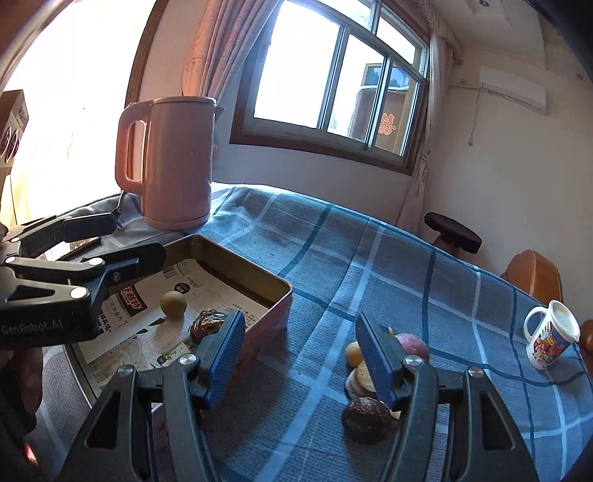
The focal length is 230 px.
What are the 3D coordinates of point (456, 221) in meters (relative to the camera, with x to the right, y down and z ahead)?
(1.559, -0.336, 1.853)

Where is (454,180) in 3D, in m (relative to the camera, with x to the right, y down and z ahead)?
(1.635, -0.783, 1.890)

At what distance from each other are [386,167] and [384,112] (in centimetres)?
51.1

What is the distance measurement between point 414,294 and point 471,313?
0.393 feet

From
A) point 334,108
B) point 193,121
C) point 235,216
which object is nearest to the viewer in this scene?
point 193,121

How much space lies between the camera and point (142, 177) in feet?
1.040

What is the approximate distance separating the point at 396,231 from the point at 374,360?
335mm

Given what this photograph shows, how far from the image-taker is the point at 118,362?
0.438ft

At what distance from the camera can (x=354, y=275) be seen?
0.321m

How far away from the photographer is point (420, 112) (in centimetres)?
168.2

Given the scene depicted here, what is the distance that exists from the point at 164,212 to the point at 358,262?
333 mm

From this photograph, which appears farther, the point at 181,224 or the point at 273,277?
the point at 181,224

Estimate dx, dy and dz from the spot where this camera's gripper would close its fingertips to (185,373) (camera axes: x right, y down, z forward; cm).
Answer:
(-4.0, 0.4, -6.6)

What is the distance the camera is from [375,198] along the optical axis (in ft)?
6.219

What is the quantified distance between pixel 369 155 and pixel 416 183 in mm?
759

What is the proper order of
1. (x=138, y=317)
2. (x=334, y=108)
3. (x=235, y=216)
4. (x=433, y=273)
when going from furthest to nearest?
(x=334, y=108) > (x=235, y=216) > (x=433, y=273) > (x=138, y=317)

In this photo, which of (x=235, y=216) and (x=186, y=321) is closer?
(x=186, y=321)

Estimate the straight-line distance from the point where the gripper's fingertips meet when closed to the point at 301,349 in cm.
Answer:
9.3

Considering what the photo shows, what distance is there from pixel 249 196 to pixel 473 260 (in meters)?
2.387

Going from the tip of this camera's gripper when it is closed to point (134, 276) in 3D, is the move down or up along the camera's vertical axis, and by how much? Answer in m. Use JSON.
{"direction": "up", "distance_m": 0.026}

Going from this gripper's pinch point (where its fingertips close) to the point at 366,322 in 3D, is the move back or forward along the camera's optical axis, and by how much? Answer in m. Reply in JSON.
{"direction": "back", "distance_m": 0.026}

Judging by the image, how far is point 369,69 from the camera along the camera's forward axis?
1261 mm

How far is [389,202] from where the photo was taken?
2048 mm

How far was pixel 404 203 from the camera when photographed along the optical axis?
215.2 centimetres

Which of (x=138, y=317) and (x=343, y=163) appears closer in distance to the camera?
(x=138, y=317)

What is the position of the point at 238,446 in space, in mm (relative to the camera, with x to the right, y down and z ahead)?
(-42, 133, 112)

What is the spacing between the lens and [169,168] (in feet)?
1.018
